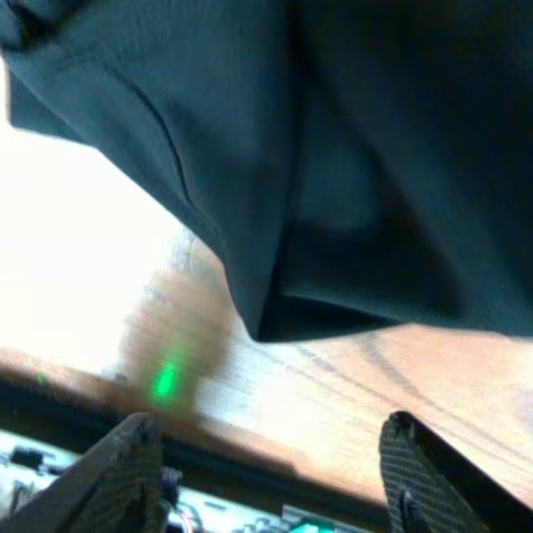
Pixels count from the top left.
Question: How far are the fingers' ends from the black garment located at (450, 163)? Report lengths in inches. Answer in JSON.
Answer: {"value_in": 3.7}

